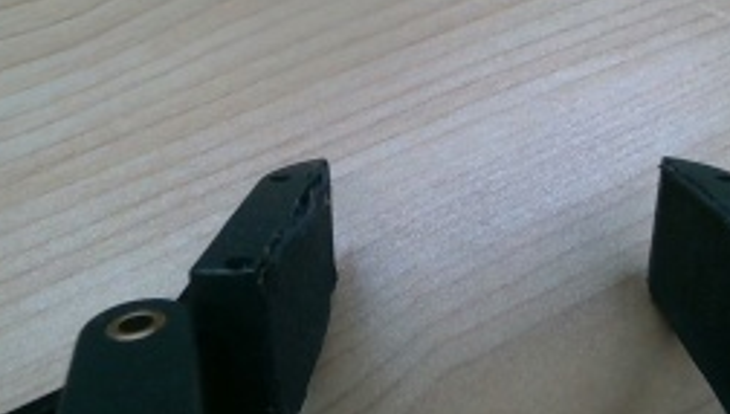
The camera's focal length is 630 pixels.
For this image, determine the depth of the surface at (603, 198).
Maybe 4.4 in.
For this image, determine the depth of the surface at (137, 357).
Maybe 2.6 in.
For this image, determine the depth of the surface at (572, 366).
Maybe 3.9 in.
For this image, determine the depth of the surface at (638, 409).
Maybe 3.8 in.
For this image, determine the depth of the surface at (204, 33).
Maybe 5.6 in.
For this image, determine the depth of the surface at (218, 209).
Maybe 4.7 in.
